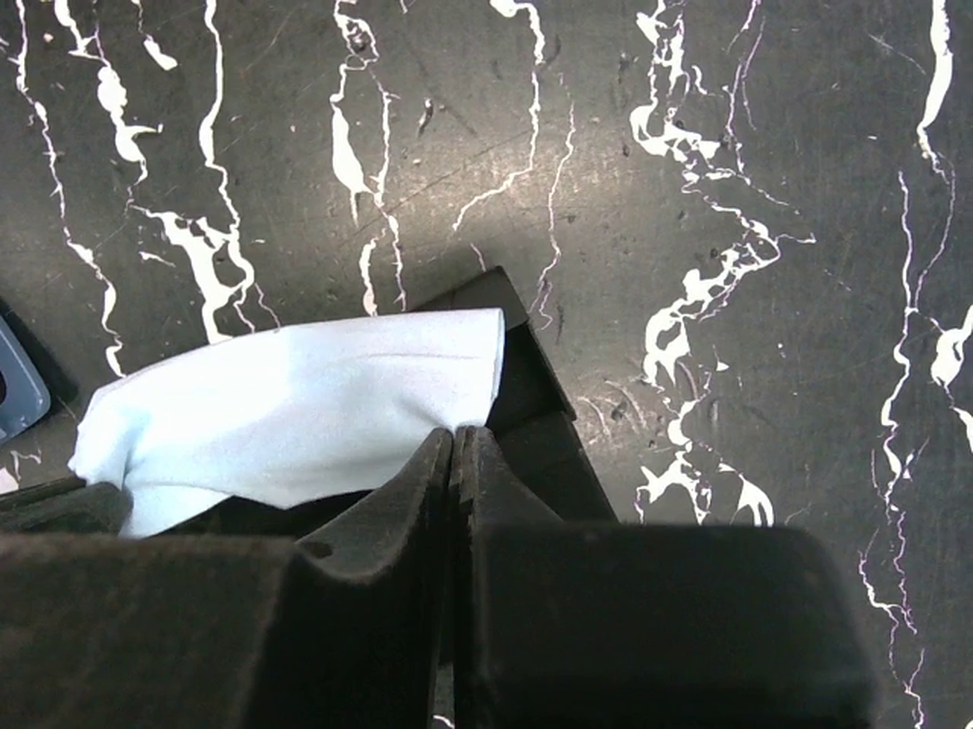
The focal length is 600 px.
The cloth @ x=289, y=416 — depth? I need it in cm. 16.8 cm
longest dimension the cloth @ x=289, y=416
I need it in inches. 5.0 in
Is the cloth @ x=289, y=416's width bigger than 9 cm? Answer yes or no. no
